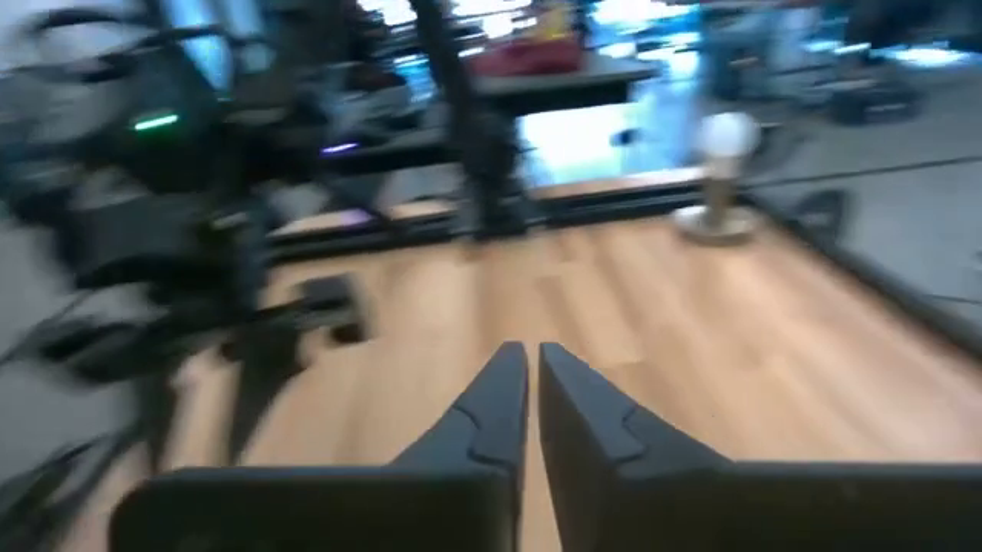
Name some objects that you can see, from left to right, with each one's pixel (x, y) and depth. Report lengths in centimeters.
1. red cloth: [520, 55], 103.7 cm
2. white light bulb: [729, 134], 58.3 cm

